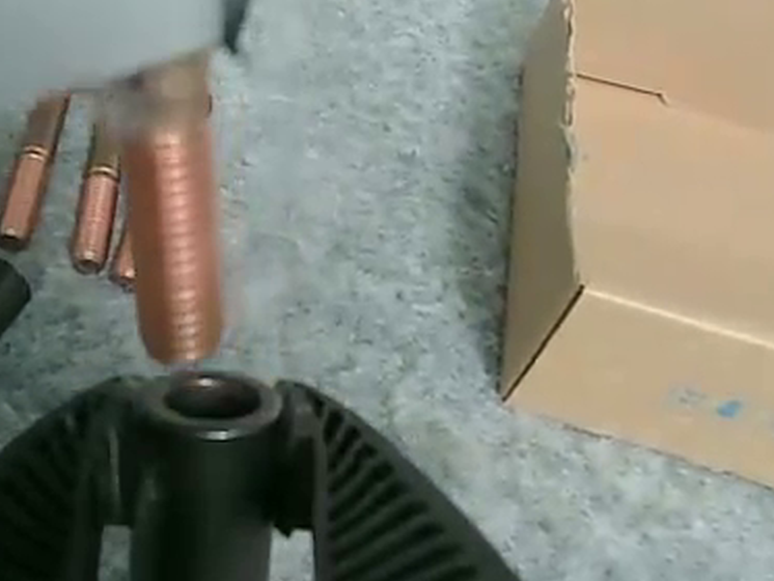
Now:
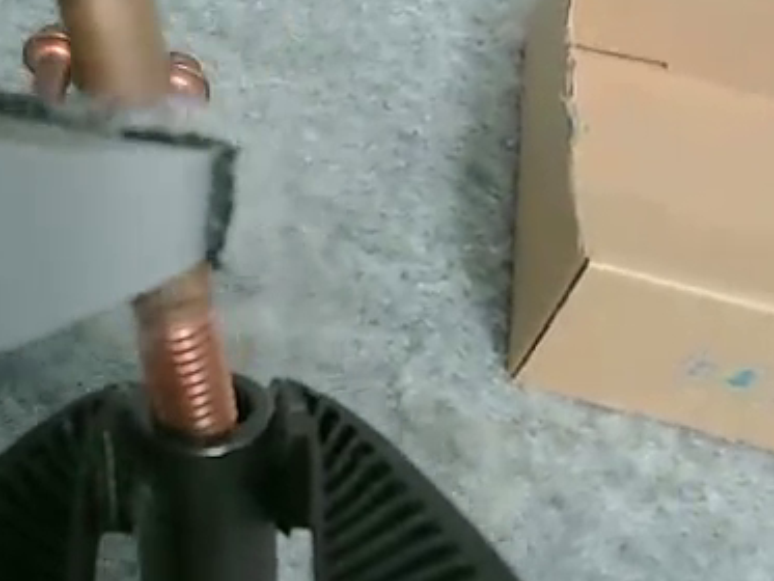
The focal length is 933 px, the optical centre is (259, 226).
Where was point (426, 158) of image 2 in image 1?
[424, 180]
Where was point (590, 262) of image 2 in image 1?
[585, 289]
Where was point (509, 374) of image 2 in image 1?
[500, 397]
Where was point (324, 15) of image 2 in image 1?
[327, 34]
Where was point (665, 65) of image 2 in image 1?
[660, 96]
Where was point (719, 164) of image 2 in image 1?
[711, 196]
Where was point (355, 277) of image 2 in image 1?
[351, 296]
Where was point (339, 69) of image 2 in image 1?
[340, 88]
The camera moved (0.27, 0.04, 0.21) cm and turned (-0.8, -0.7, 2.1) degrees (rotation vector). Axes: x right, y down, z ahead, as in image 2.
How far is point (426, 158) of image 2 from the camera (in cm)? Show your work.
Same point in image 1: (424, 180)
Lens distortion: small
With the camera's turn undone = (424, 180) rotated by (0.8, 0.7, -2.1) degrees = (434, 161)
Parallax in x = 434 − 426 = 8 px, too small to triangulate
Depth by eye ≈ 28.5 cm
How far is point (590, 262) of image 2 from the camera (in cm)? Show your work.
Same point in image 1: (585, 289)
Lens distortion: small
With the camera's turn undone = (585, 289) rotated by (0.8, 0.7, -2.1) degrees = (599, 264)
Parallax in x = 599 − 590 = 9 px, too small to triangulate
Depth by eye ≈ 19.7 cm
